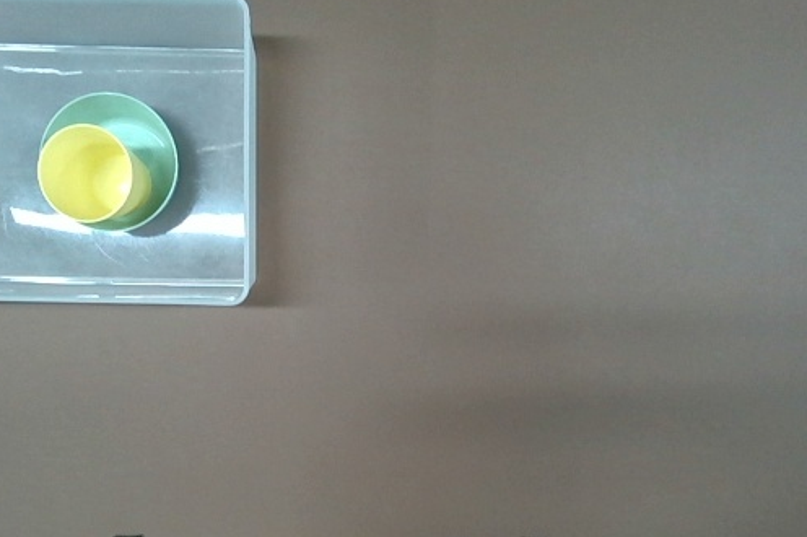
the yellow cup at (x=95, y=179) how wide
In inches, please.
approx. 3.4 in
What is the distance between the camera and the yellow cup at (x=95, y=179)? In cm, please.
approx. 56.2 cm
